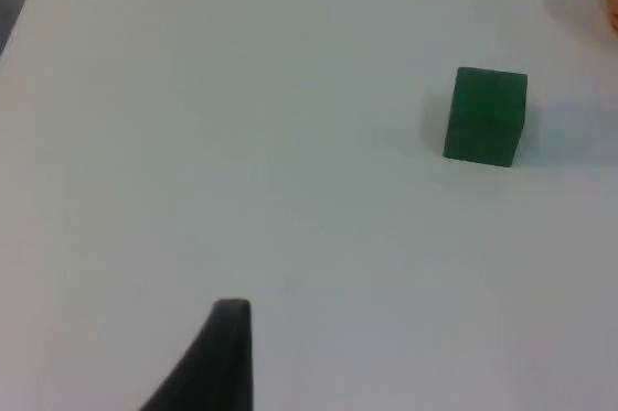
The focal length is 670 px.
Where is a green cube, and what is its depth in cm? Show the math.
Position in the image: (487, 119)
Opposite edges: (479, 162), (495, 70)
Size in the image = √((495 − 479)² + (162 − 70)²) = 93 px
True size ≈ 6.7 cm
Depth = focal length × true size ÷ size in the image = 670 × 6.7 ÷ 93 = 48.3 cm
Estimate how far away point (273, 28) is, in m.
0.622
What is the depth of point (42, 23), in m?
0.654
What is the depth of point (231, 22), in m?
0.632
